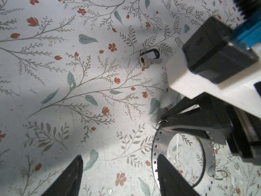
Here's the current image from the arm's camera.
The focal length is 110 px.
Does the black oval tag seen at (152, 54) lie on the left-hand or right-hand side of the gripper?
right
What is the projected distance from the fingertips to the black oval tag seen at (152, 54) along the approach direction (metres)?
about 0.176 m
